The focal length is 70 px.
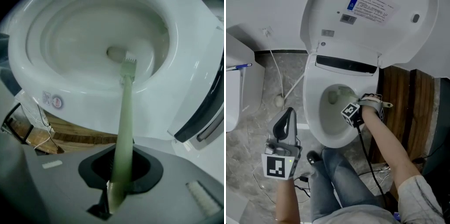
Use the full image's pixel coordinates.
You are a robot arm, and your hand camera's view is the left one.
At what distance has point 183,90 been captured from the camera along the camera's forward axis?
74 mm

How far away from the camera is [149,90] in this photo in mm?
103

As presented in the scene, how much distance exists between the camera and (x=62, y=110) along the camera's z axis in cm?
11.5

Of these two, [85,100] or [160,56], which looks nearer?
[85,100]

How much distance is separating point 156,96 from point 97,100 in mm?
106

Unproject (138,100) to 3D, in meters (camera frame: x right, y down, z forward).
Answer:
(0.049, -0.021, 0.112)

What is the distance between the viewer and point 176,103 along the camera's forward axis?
90mm

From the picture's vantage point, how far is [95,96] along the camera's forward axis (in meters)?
0.11

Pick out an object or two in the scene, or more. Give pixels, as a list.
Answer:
- brush (125, 109)

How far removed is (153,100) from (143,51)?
22.8cm

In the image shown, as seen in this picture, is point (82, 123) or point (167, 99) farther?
point (82, 123)

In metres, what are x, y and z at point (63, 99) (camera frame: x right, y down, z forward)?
(-0.087, -0.022, 0.106)

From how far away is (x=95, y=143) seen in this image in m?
0.70

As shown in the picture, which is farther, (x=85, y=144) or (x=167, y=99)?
(x=85, y=144)

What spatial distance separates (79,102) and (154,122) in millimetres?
152

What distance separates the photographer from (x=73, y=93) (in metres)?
0.10

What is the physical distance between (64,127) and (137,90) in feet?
2.56

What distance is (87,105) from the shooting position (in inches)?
4.52
